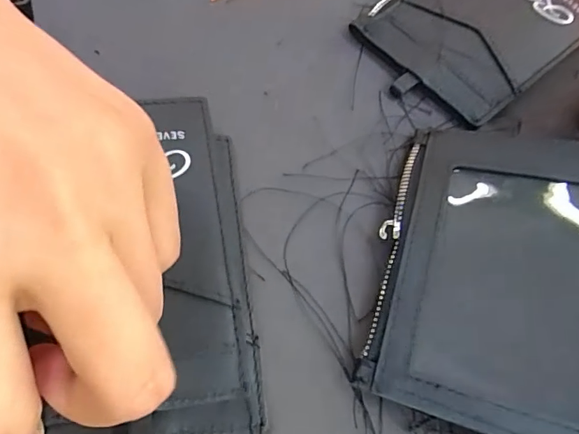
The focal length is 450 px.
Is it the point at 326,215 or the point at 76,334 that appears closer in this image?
the point at 76,334

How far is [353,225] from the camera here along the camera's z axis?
0.18 metres

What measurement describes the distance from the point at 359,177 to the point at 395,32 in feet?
0.25

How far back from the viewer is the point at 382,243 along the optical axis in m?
0.18

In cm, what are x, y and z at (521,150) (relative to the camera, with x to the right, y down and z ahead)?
(8.3, -2.5, 18.9)

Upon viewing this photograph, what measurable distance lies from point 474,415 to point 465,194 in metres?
0.08

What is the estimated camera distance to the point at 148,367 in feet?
0.28

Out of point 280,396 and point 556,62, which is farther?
point 556,62

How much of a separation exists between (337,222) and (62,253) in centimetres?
11.9

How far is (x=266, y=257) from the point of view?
0.17m

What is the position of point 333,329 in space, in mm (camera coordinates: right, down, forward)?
(13, 38, 160)

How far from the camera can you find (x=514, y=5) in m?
0.24

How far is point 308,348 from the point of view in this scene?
0.510 ft

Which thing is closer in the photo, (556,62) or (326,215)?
(326,215)

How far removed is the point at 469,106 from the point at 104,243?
6.95 inches

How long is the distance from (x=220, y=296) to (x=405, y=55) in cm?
14.3

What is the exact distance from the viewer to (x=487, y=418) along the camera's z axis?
14.3 centimetres

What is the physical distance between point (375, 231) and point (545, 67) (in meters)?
0.12

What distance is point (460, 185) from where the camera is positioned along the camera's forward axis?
185 millimetres

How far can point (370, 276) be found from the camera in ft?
0.56

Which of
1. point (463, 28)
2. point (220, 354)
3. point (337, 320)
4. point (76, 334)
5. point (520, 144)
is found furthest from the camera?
point (463, 28)

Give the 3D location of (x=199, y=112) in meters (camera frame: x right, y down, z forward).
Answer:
(-0.035, -0.039, 0.165)

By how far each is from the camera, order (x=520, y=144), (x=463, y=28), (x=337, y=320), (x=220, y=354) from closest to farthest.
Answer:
(x=220, y=354), (x=337, y=320), (x=520, y=144), (x=463, y=28)
